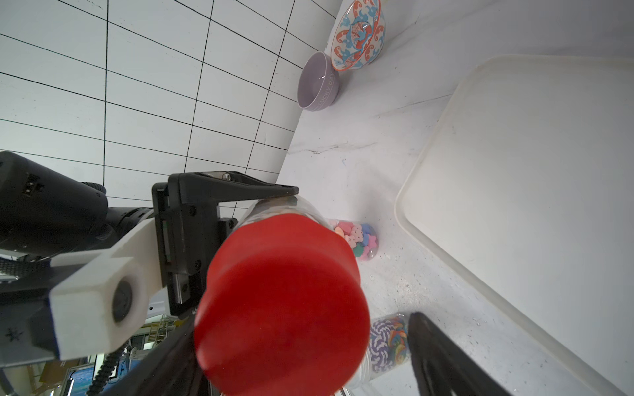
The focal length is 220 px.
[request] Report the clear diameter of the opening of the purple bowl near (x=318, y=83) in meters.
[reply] 0.101
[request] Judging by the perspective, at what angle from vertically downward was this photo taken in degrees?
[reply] 54
